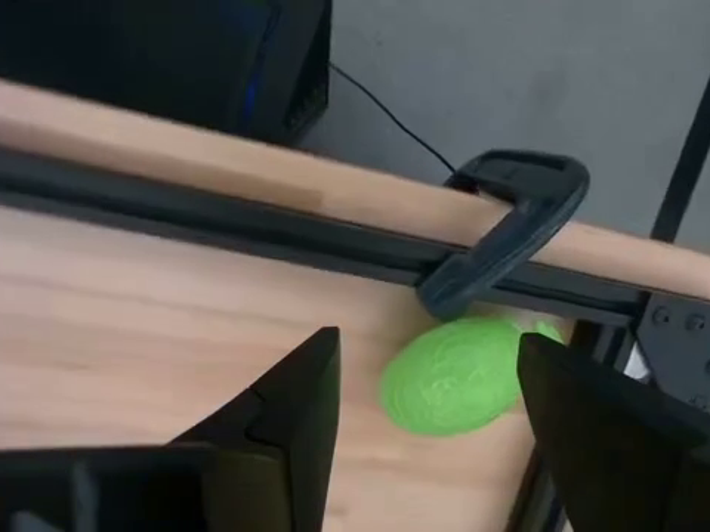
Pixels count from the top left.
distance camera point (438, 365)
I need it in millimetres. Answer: roughly 201 millimetres
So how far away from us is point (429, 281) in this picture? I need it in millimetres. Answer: roughly 205 millimetres
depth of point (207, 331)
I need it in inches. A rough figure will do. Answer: roughly 9 inches
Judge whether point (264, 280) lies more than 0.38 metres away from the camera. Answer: no
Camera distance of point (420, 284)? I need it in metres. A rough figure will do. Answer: roughly 0.21 metres
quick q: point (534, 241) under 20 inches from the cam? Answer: yes
